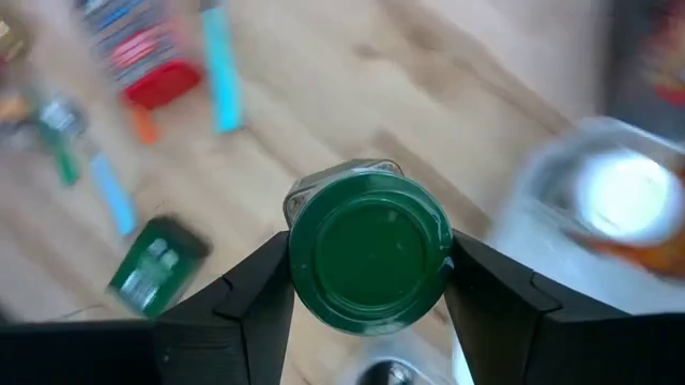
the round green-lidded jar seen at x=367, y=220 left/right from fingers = 0.4 centimeters to the left
